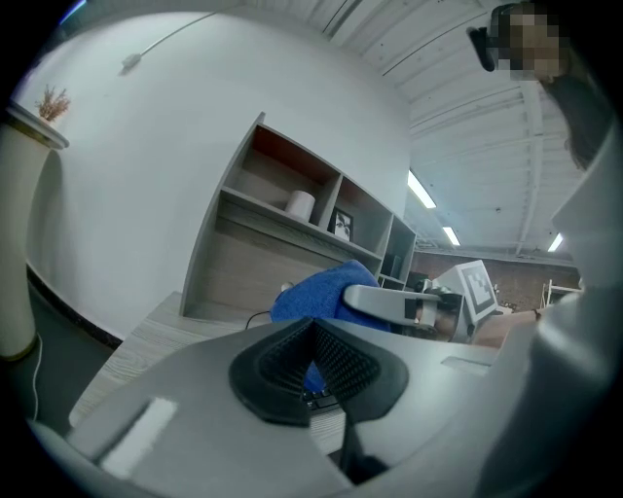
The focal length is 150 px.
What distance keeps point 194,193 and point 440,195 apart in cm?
367.3

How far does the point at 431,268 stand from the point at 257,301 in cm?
570.2

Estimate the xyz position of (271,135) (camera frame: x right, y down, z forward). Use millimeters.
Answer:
(-117, -330, 364)

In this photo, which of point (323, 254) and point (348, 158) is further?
point (348, 158)

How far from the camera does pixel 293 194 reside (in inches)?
17.78

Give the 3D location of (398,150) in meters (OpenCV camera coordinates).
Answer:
(0.674, -0.749, 0.910)

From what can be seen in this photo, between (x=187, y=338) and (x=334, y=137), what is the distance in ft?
3.13

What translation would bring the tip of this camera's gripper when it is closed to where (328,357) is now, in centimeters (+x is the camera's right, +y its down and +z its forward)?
(0.4, 2.3, -2.3)

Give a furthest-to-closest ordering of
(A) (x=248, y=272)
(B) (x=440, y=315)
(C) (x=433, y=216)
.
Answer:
(C) (x=433, y=216)
(A) (x=248, y=272)
(B) (x=440, y=315)

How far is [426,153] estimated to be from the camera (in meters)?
1.67

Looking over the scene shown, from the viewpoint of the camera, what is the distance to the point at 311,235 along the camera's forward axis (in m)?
0.55

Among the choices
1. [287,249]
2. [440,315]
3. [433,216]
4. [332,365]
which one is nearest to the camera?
[332,365]

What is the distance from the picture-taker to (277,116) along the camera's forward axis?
524 millimetres

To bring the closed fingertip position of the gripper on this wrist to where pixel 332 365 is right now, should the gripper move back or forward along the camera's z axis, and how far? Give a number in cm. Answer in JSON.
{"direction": "back", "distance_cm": 2.8}

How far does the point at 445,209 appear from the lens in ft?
8.44

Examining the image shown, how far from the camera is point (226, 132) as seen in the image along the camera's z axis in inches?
17.31

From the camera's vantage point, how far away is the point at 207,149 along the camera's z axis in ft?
1.37

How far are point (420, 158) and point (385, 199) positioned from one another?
1.99 metres

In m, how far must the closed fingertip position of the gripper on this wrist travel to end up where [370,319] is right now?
0.07

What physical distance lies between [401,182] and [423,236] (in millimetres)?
4137

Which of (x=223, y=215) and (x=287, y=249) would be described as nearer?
(x=223, y=215)

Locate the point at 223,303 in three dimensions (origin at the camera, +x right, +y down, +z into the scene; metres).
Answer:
(-0.300, 0.195, 0.441)

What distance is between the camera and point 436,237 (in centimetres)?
370.4

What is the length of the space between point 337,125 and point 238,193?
70.3cm

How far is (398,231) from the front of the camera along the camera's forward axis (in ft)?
2.48

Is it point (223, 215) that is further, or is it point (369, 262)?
point (369, 262)

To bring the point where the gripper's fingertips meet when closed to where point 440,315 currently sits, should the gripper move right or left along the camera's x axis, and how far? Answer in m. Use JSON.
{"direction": "right", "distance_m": 0.127}
